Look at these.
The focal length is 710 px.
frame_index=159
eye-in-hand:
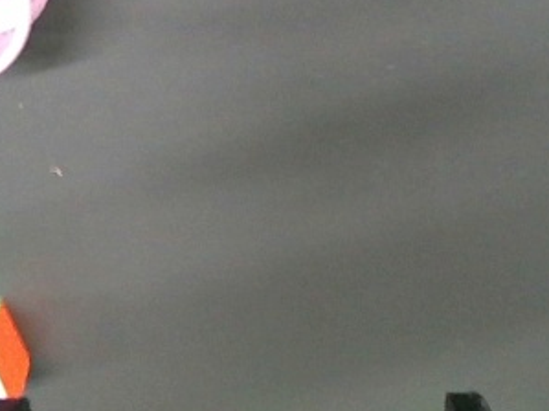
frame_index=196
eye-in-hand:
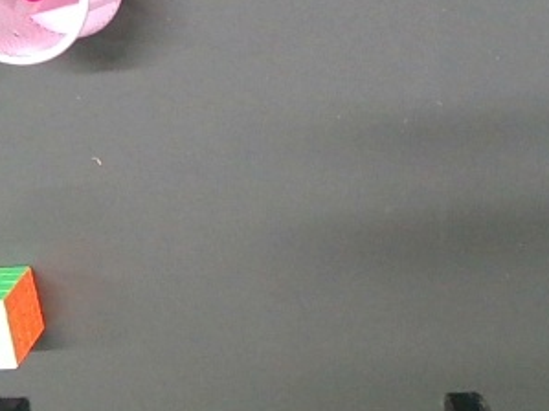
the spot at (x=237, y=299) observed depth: 59.3 cm
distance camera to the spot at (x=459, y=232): 56.0 cm
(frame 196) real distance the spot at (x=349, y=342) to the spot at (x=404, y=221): 11.7 cm
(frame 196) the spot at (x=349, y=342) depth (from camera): 60.1 cm
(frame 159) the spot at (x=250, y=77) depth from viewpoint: 47.6 cm
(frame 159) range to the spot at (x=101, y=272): 52.7 cm
